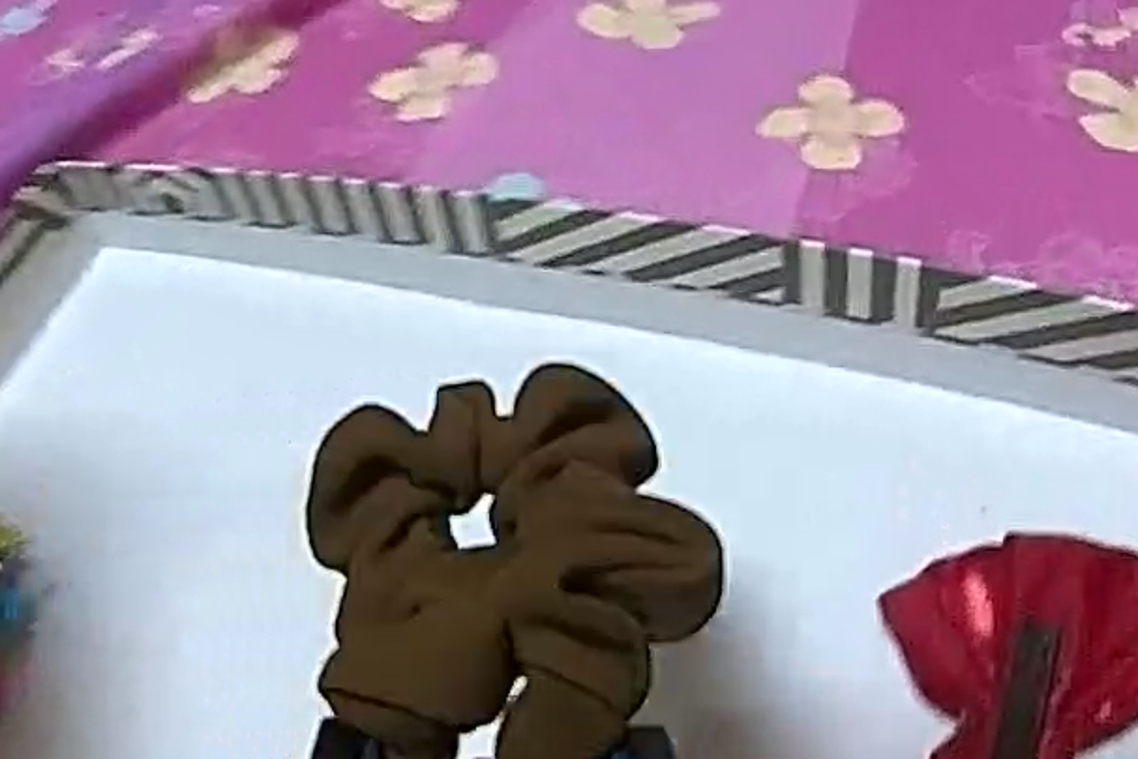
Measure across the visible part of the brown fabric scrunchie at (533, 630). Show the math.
Physical span ~ 3.4 cm
Opposite edges: (321, 687), (650, 660)
Span in pixels = sqrt((650 - 321)**2 + (687 - 660)**2) = 330 px
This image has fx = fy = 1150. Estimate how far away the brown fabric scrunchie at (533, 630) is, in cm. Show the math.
Depth = focal length * physical span / span in pixels = 1150 * 3.4 / 330 = 11.8 cm
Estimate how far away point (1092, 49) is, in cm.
30.6
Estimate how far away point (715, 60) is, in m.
0.338
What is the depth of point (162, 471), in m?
0.284
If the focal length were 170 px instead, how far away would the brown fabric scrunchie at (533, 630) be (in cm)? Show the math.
Depth = focal length * physical span / span in pixels = 170 * 3.4 / 330 = 1.8 cm
